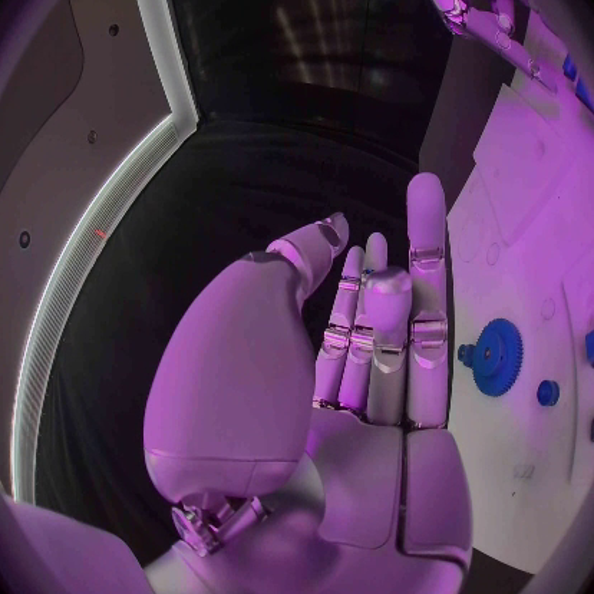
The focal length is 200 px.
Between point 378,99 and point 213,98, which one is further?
point 213,98

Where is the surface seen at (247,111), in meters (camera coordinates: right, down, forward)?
(-0.347, -1.034, 1.111)

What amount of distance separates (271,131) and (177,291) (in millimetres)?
952

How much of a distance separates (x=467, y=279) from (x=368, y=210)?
2.224 ft

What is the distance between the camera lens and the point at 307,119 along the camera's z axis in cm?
103.4

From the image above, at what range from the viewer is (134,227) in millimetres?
936

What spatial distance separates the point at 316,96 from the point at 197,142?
87.3 centimetres

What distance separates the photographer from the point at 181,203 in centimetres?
94.6

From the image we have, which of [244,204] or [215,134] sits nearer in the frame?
[244,204]

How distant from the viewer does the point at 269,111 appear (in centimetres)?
106.7

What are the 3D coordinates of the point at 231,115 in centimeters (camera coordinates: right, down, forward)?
(-48.6, -107.3, 117.2)

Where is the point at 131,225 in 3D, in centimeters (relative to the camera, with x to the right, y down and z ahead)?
(-104.1, -35.3, 94.5)

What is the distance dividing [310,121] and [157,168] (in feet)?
3.64

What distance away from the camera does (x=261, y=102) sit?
103.2 cm

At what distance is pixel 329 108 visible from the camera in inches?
36.67

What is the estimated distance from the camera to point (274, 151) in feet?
3.28

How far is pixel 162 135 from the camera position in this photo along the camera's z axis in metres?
1.05

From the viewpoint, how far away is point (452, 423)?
180mm

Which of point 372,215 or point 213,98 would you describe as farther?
point 213,98

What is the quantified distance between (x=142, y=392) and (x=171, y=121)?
146.6 centimetres

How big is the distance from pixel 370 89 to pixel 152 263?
1.32 meters
